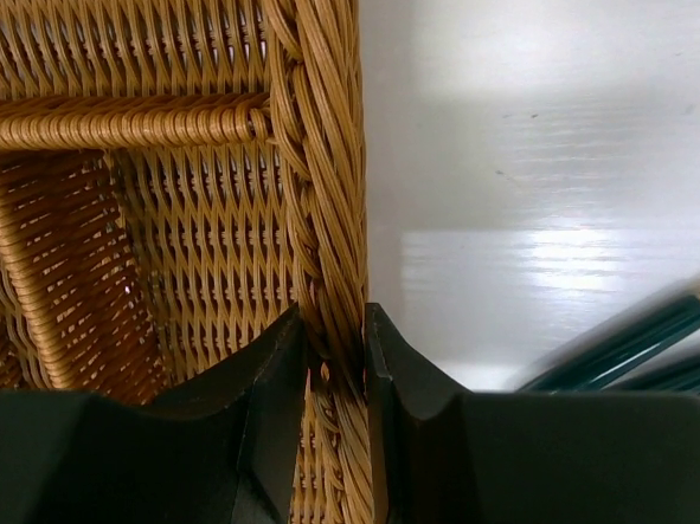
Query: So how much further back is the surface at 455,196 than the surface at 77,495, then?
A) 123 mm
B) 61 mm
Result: A)
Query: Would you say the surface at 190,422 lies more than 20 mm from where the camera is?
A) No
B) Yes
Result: B)
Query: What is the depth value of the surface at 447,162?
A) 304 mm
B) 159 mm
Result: B)
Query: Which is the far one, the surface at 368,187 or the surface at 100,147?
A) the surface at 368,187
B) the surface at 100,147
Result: A)
